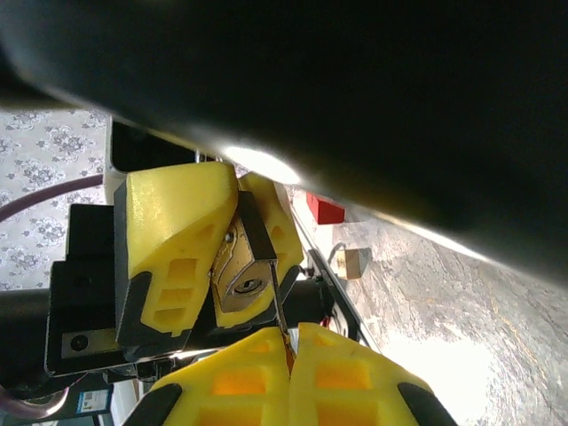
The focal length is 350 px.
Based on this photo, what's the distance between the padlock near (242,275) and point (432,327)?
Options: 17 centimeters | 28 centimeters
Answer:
17 centimeters
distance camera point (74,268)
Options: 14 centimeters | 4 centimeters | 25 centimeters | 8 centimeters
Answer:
14 centimeters
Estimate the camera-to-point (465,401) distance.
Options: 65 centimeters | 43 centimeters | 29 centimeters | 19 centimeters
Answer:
19 centimeters
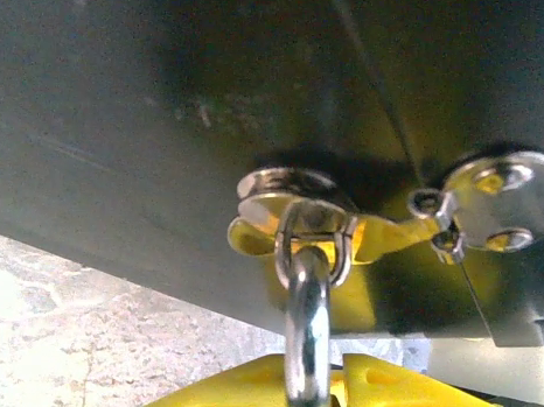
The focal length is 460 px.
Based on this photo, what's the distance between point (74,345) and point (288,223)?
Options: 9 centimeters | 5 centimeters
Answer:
9 centimeters
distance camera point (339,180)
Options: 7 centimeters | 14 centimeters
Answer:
7 centimeters
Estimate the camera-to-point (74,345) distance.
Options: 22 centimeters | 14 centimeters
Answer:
14 centimeters
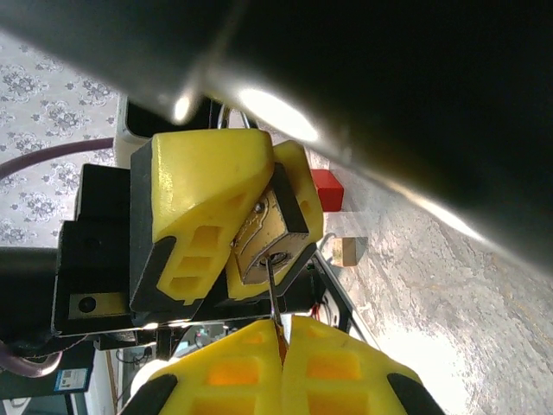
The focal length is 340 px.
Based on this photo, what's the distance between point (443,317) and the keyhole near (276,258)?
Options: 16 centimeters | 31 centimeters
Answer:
16 centimeters
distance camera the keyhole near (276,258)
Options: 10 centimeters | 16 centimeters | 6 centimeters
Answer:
10 centimeters
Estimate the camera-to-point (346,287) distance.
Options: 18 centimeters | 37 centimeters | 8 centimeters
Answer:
37 centimeters
